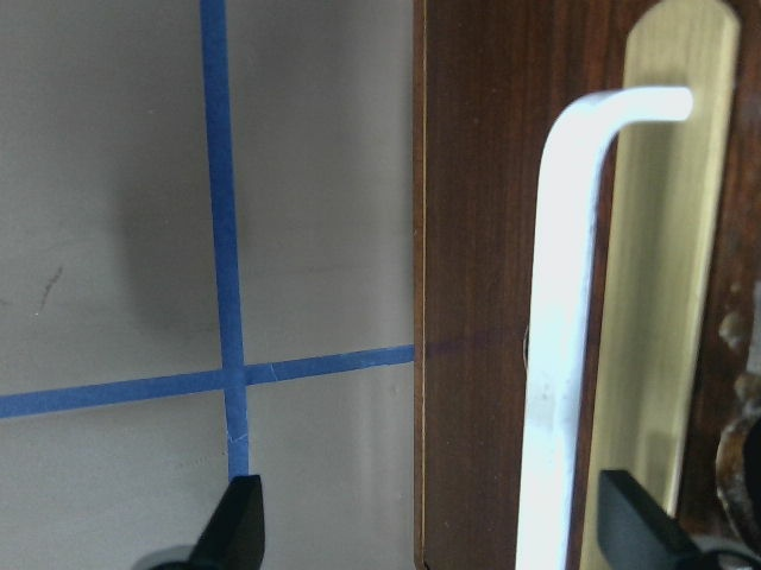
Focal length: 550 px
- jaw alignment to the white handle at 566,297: 3.0 cm right, 5.8 cm up
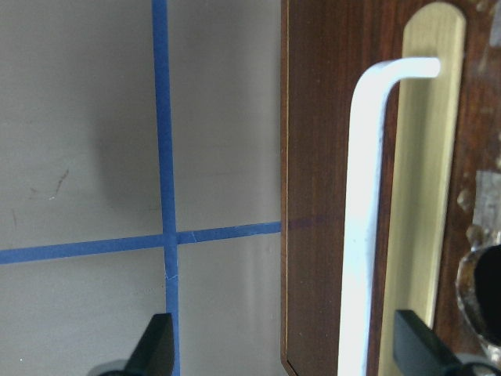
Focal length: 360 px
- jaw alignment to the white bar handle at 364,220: 3.3 cm right, 4.6 cm up
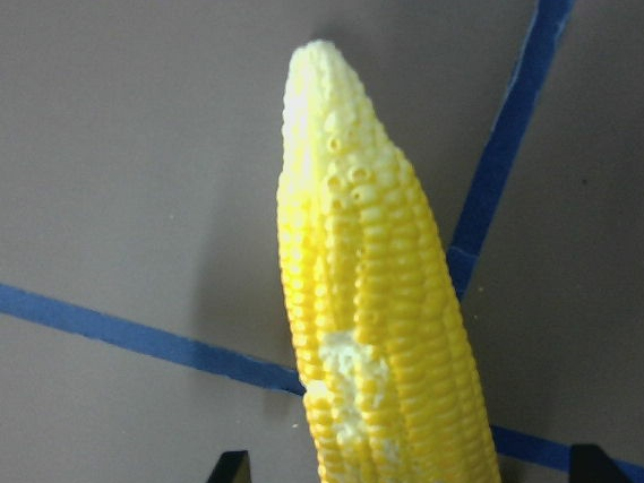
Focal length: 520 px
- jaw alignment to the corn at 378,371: 0.9 cm left, 3.6 cm up
